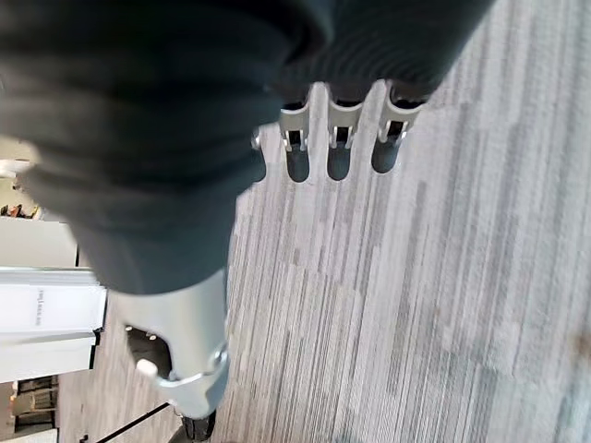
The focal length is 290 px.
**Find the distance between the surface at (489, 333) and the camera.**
Roughly 0.549 m.

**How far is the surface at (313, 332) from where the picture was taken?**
I'd say 0.868 m.

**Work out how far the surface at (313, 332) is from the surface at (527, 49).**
roughly 0.805 m

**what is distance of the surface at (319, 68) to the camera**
Depth: 0.067 m.

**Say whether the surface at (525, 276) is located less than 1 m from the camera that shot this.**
yes

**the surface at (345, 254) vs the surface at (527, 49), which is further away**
Farther: the surface at (345, 254)

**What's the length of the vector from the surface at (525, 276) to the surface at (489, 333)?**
Straight line: 0.124 m.

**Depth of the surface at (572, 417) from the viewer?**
About 0.454 m from the camera.

